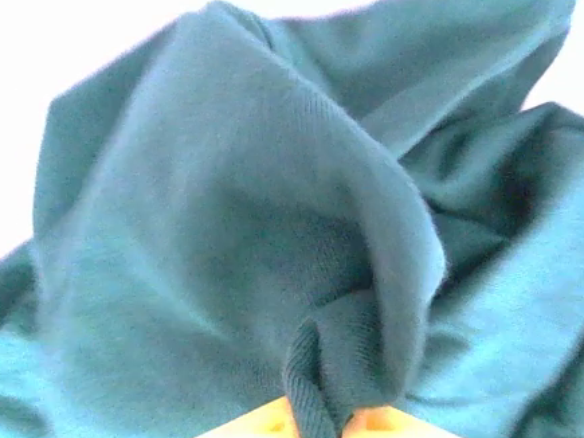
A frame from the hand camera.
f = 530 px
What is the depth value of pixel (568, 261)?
Roughly 15.7 cm from the viewpoint.
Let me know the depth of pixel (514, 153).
I'd estimate 16.4 cm.
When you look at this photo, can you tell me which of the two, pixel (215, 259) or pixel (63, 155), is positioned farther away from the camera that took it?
Pixel (63, 155) lies farther out.
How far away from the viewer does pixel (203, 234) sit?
Pixel (203, 234) sits about 13.6 cm away.
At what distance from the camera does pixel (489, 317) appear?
Maybe 15.1 cm.
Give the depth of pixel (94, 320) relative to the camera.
Around 16.2 cm.
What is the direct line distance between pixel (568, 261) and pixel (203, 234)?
Straight line: 11.0 cm.
